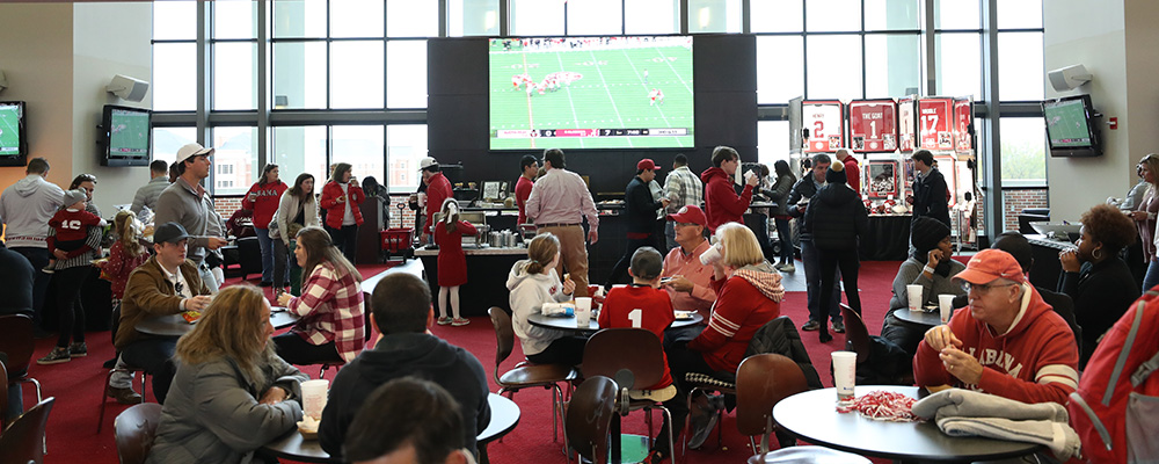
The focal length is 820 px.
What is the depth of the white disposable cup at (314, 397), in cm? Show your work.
Edge pixels: (315, 379), (315, 419)
Actual span ≈ 12.4 cm
Span in pixels = 419 - 379 = 40 px
Depth = focal length × actual span / span in pixels = 820 × 12.4 / 40 = 254.2 cm
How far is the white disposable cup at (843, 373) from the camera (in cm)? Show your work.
Edge pixels: (843, 350), (843, 402)
Actual span ≈ 16.8 cm
Span in pixels = 402 - 350 = 52 px
Depth = focal length × actual span / span in pixels = 820 × 16.8 / 52 = 264.9 cm
